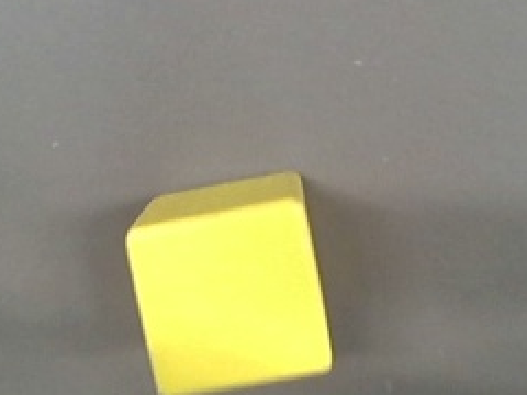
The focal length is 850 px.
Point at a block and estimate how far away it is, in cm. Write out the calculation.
Location: (231, 286)
Opposite edges: (137, 303), (318, 269)
Apparent size = sqrt((318 - 137)**2 + (303 - 269)**2) = 184 px
Actual size ~ 5.0 cm
Distance = focal length * actual size / apparent size = 850 * 5.0 / 184 = 23.1 cm
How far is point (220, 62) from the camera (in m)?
0.273
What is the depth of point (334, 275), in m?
0.278
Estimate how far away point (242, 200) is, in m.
0.243
